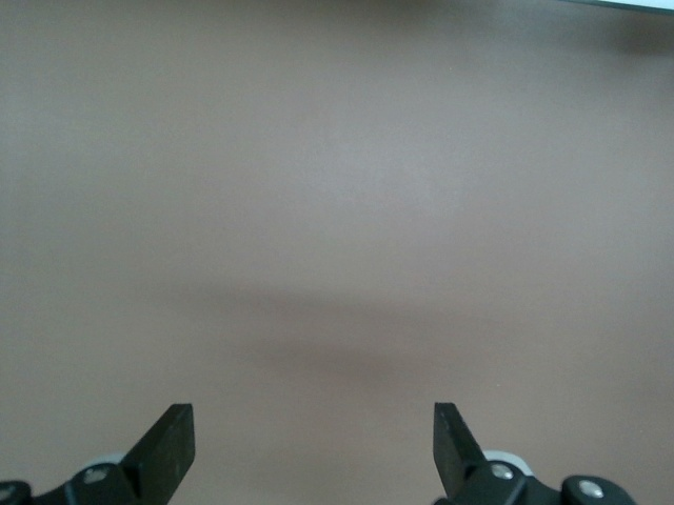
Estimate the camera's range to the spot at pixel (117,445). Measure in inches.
23.6 in
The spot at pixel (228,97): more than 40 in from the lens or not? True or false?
false
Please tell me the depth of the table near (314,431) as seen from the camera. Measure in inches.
23.2 in
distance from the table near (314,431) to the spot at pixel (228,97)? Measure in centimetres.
48.6 cm
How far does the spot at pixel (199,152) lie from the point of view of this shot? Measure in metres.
0.558 m
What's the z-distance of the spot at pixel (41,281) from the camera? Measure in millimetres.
582 mm
